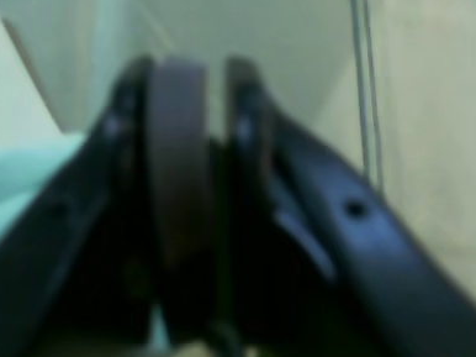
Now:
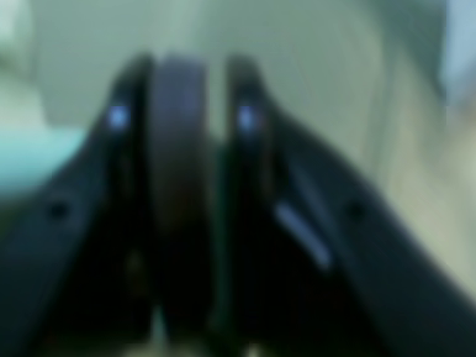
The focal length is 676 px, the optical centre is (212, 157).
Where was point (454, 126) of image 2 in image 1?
out of view
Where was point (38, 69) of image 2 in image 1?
out of view
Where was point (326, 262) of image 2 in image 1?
on the gripper
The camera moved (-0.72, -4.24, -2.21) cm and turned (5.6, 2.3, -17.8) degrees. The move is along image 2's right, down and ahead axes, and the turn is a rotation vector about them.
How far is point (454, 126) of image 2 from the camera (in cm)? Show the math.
Same point in image 1: out of view, so can't triangulate
Depth: about 41.6 cm
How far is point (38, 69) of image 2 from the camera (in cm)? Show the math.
Same point in image 1: out of view, so can't triangulate
Depth: about 34.4 cm
